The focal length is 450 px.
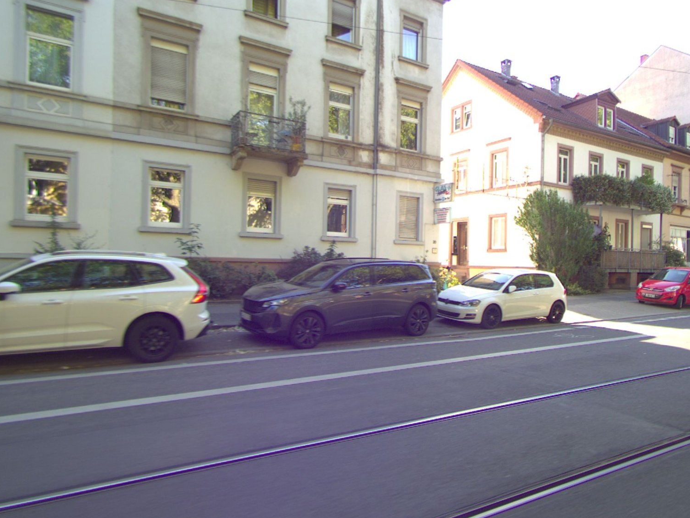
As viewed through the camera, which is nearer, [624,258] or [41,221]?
[41,221]

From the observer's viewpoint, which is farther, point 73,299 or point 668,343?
point 668,343

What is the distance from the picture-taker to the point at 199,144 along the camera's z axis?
558 inches

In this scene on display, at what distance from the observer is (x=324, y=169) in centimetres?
1628

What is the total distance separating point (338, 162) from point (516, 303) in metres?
7.97

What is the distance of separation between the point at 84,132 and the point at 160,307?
7.96 m

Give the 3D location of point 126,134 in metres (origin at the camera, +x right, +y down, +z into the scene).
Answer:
(-6.17, -3.37, 13.23)

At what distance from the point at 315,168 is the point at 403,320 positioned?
782cm

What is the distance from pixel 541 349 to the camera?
25.4ft

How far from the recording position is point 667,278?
55.8 feet

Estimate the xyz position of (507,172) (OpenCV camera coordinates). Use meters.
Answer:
(8.54, -4.36, 23.31)

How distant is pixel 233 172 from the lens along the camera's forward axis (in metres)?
14.7

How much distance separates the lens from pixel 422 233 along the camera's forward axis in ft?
60.1

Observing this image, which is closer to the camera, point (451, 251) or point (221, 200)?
point (221, 200)

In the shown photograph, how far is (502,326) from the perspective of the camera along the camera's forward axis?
11.6 m

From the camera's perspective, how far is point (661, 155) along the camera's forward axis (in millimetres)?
27665

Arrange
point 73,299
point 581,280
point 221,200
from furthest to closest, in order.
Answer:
point 581,280
point 221,200
point 73,299

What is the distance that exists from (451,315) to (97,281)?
25.9 ft

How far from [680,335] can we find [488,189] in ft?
41.9

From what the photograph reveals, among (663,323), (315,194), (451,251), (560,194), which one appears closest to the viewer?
(663,323)

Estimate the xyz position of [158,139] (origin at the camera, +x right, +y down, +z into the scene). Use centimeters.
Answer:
(-542, -336, 1361)

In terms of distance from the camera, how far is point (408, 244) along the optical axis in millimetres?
17942

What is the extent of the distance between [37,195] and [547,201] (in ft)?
68.0
